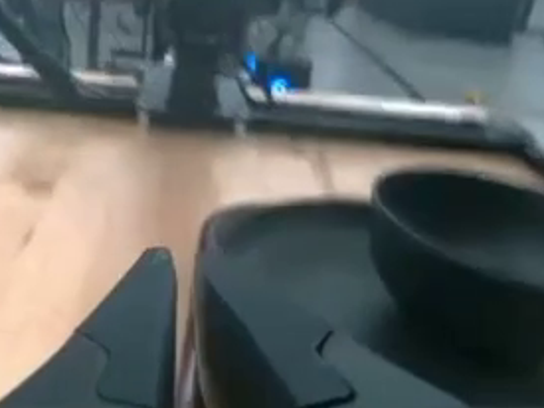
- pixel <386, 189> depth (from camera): 16.8 in
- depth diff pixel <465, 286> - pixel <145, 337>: 10.8 in
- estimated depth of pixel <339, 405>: 2.6 in
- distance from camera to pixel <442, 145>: 30.4 in
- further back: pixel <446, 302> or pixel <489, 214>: pixel <489, 214>
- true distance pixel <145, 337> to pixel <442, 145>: 28.7 in
